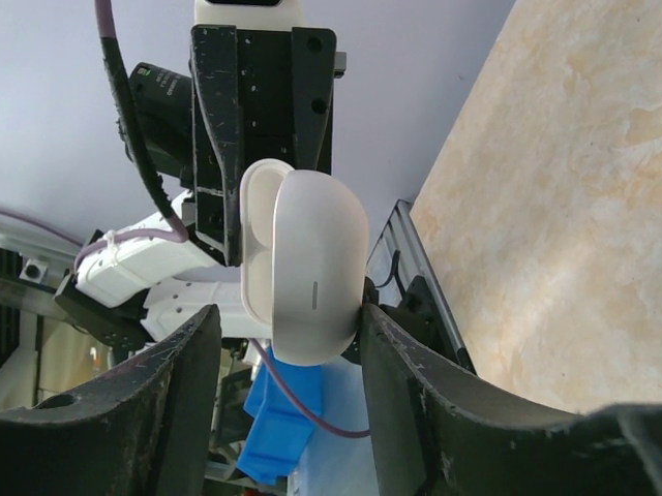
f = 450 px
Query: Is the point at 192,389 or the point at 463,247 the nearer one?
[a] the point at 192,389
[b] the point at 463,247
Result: a
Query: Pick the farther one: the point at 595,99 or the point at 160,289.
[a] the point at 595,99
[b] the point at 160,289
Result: b
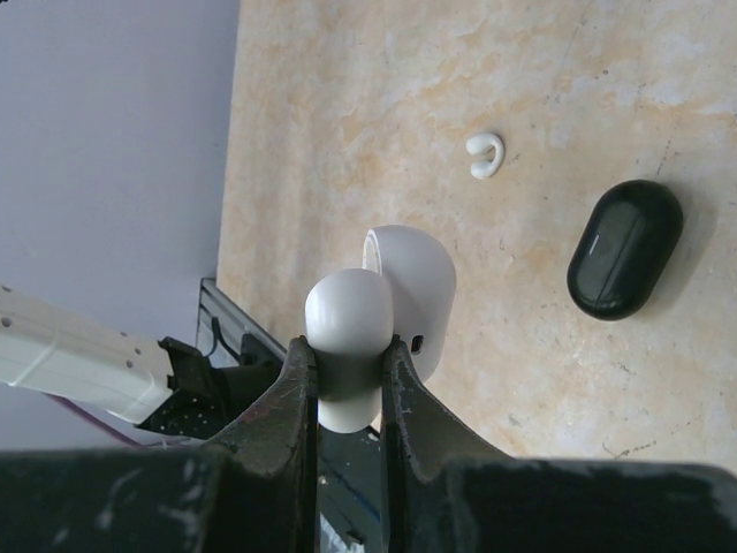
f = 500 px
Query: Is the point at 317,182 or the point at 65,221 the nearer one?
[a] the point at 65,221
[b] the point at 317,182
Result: b
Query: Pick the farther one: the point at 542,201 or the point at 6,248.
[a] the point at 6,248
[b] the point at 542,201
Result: a
